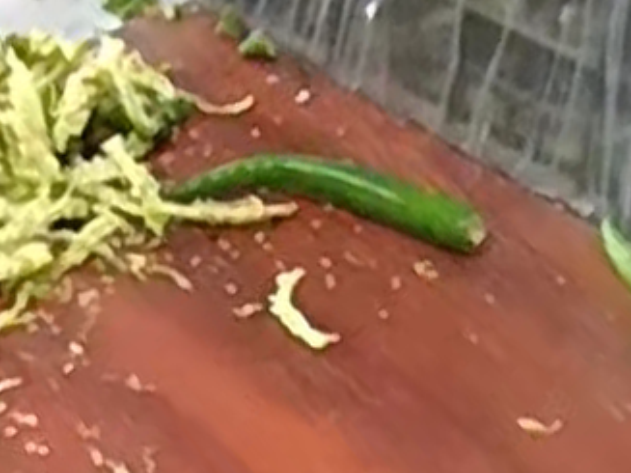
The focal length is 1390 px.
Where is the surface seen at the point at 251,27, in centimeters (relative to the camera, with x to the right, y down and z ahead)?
(-3.7, -12.0, 79.8)

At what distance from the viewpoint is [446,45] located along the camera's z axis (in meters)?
0.709

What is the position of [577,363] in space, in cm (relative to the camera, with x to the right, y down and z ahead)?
(11.4, 5.5, 60.3)

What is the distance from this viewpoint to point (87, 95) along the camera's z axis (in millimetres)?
679

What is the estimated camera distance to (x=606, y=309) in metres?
0.631

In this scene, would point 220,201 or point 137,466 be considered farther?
point 220,201

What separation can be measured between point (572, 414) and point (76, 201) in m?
0.248

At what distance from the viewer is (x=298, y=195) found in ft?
2.202

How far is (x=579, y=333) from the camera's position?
24.32 inches

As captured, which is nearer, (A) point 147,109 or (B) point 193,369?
(B) point 193,369

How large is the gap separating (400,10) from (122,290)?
8.51 inches

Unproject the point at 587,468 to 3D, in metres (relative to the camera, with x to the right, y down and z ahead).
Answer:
(0.109, 0.092, 0.556)

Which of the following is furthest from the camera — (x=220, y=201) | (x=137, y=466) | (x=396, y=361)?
(x=220, y=201)

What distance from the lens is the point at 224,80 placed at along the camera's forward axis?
77.2 cm

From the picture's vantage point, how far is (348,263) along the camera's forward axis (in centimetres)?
64.4

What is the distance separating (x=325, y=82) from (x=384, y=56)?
0.047 metres

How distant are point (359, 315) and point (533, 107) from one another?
160mm

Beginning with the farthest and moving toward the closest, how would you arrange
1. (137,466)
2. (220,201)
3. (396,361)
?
(220,201)
(396,361)
(137,466)

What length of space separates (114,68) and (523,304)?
248mm

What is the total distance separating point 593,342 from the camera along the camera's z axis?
613 millimetres

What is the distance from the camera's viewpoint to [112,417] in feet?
1.810

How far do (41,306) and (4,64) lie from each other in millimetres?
145

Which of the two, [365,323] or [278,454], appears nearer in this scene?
[278,454]
